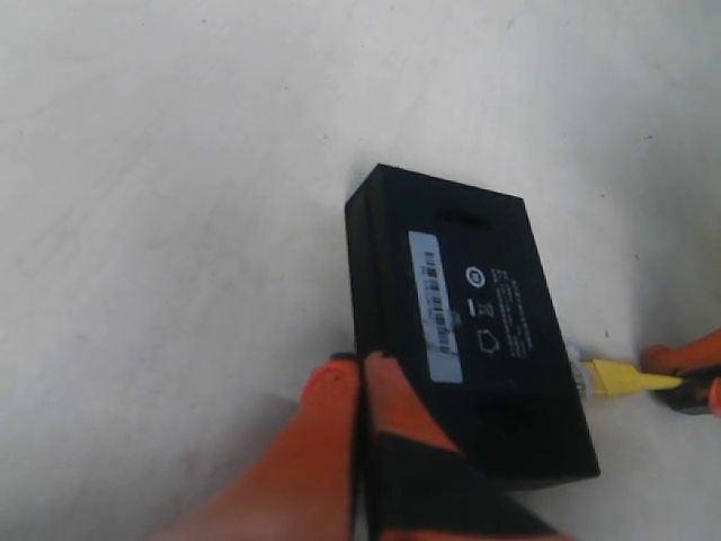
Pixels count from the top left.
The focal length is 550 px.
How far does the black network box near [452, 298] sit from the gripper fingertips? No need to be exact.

0.03 m

